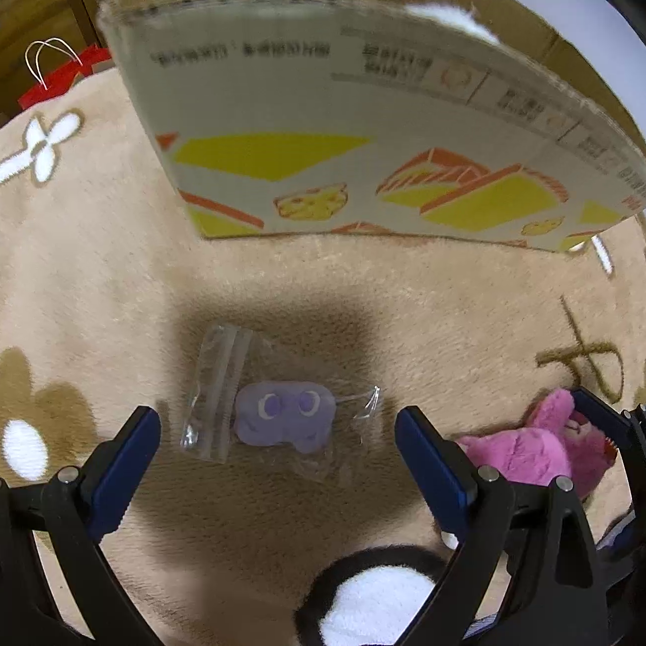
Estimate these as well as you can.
| the small lilac plush at (284, 409) major axis length | 41 mm |
| the tan rug at (33, 278) or the bear at (525, 455) farther away | The tan rug |
